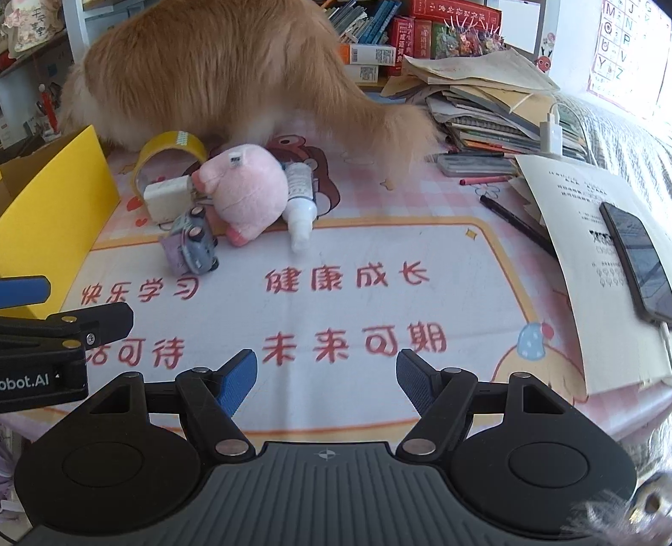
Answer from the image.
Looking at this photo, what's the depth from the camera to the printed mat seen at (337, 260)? around 10.9 inches
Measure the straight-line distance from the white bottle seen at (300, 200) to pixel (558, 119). around 16.5 inches
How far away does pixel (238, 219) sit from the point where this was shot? around 10.2 inches
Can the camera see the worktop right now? yes
